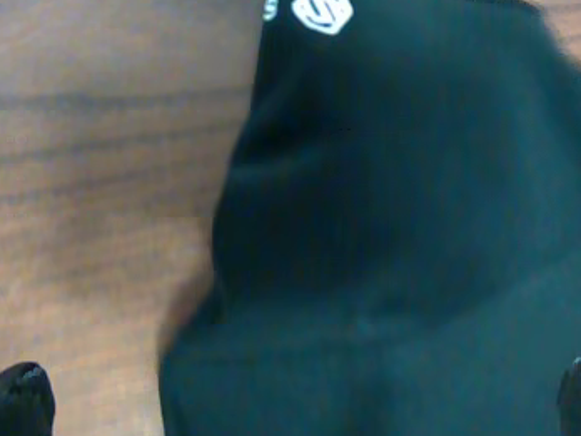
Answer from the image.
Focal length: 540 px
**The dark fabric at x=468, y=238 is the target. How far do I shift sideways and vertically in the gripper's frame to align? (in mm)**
right by 57 mm, then down by 24 mm

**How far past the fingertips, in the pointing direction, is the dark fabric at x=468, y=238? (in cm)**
9.5 cm

